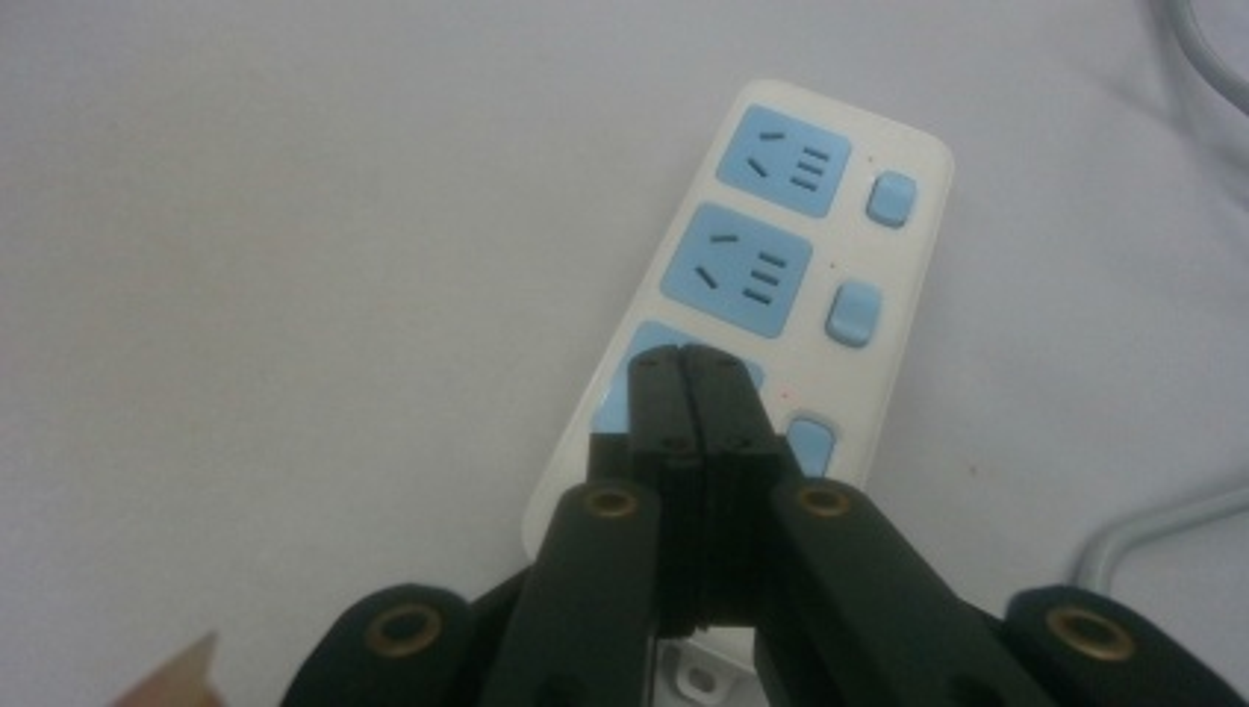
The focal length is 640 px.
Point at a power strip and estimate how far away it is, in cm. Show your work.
Pixel: (782, 281)
Endpoints: (637, 298), (882, 421)
Span in pixels = √((882 - 637)² + (421 - 298)²) = 274 px
Actual span ≈ 6.8 cm
Distance from the camera = focal length · actual span / span in pixels = 640 · 6.8 / 274 = 15.9 cm
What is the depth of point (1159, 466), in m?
0.19
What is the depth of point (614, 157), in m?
0.22
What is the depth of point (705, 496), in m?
0.08
